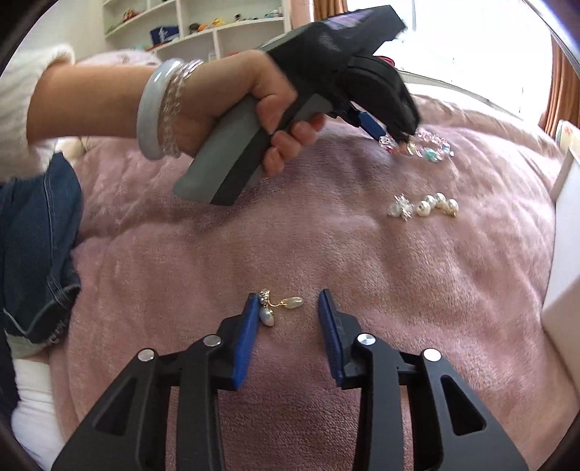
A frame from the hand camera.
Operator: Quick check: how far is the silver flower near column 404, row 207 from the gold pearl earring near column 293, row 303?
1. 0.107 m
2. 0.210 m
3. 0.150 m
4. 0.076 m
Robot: 1
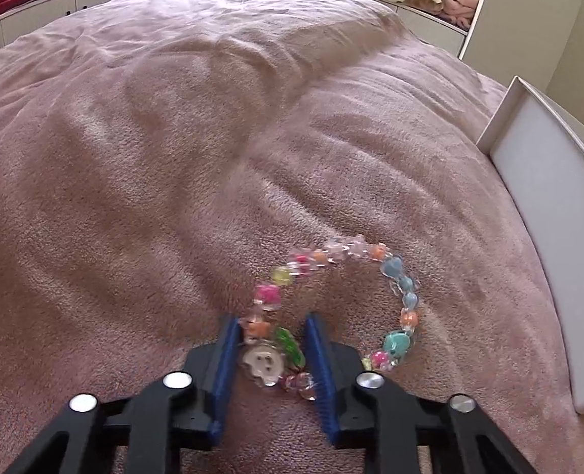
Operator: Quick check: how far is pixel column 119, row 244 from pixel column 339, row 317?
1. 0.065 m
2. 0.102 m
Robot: 2
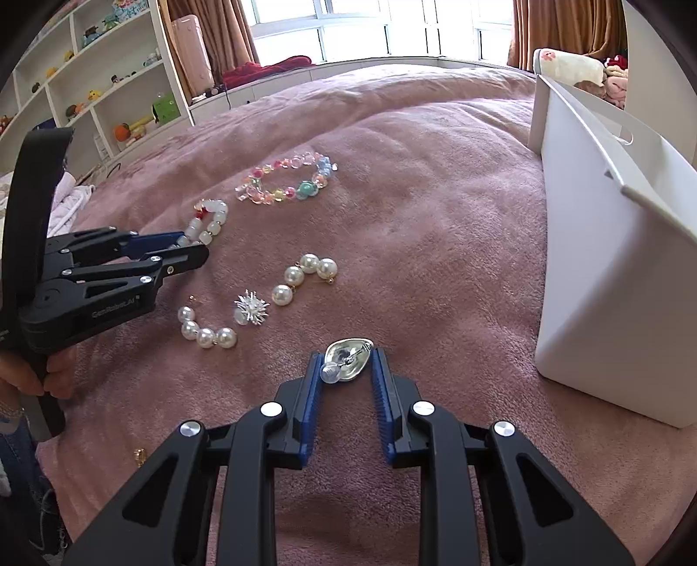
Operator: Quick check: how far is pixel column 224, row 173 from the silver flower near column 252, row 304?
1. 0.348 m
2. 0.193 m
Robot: 2
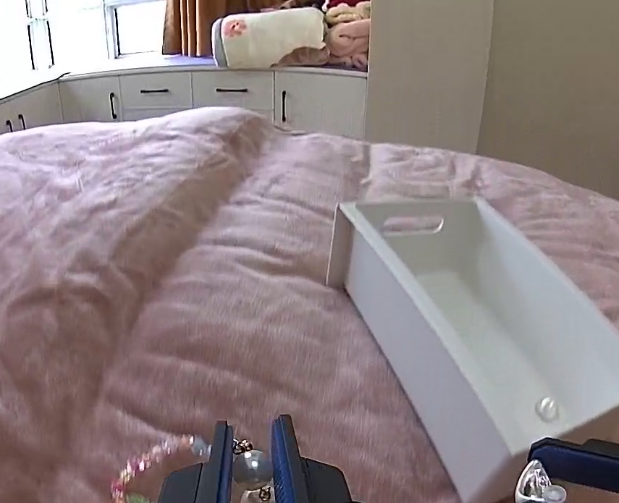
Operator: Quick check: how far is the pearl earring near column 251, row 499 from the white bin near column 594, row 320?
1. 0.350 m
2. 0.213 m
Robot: 1
